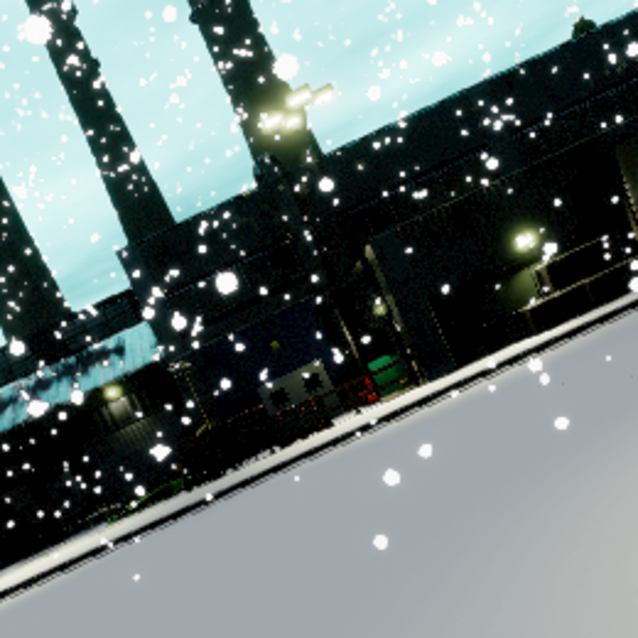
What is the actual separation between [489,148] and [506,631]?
108 ft

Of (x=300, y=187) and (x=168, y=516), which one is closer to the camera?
(x=168, y=516)

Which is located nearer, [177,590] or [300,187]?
[177,590]

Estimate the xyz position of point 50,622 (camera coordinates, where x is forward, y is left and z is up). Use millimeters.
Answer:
(12396, 4619, -5166)

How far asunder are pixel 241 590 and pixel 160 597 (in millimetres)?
2278

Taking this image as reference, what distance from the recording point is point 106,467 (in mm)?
39830

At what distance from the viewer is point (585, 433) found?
9100mm

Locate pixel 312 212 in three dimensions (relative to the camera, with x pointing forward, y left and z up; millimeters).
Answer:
(34497, 413, 4112)

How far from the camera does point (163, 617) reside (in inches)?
351

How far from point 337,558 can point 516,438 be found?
371 centimetres

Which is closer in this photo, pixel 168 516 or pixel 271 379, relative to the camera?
pixel 168 516

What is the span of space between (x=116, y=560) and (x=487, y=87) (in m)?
26.3

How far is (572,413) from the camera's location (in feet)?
35.3

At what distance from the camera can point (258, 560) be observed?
9886mm

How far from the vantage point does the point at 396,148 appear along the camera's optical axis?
116 ft

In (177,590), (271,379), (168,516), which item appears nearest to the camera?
(177,590)

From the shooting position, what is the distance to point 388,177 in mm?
35199

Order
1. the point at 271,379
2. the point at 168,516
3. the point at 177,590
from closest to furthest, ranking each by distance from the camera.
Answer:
the point at 177,590
the point at 168,516
the point at 271,379

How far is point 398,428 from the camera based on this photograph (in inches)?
747

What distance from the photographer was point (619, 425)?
8.72 meters

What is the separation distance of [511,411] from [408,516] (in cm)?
539

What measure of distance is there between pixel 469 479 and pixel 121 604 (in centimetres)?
556

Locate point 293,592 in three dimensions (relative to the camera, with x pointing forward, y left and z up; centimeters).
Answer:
(745, 27, -274)
